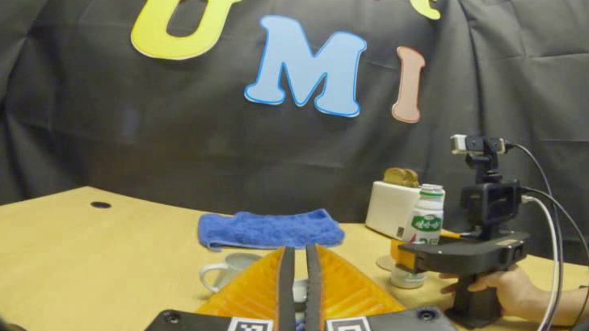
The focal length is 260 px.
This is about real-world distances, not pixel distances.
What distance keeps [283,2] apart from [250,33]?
0.199 metres

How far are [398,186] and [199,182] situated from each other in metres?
0.595

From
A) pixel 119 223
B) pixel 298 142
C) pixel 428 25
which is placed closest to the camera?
pixel 119 223

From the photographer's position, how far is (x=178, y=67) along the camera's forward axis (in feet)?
2.280

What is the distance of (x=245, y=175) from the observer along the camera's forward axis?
31.37 inches

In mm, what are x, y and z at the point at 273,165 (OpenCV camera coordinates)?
(-65, -1, 808)

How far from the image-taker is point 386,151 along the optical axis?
35.29 inches

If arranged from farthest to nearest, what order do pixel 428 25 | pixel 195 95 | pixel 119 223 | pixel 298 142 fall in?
pixel 428 25 > pixel 298 142 > pixel 195 95 > pixel 119 223

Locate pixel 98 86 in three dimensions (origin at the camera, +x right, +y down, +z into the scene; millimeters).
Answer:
(-640, -262, 631)

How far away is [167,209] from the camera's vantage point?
2.399ft

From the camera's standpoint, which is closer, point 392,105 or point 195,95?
point 195,95

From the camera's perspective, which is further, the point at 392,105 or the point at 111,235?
the point at 392,105

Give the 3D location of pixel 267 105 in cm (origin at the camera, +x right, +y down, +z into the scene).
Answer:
(-8.3, -20.7, 77.8)

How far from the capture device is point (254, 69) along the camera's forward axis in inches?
29.63

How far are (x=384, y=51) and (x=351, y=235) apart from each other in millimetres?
755

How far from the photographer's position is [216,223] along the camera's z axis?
0.615m

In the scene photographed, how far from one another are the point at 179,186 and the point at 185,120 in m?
0.232

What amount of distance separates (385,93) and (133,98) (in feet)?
2.809

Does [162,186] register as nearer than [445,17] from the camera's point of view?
Yes

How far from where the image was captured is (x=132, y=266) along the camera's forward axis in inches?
14.13

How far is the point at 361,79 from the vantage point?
0.841 meters

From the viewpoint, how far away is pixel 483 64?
0.849 m

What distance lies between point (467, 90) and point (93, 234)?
1.366 metres
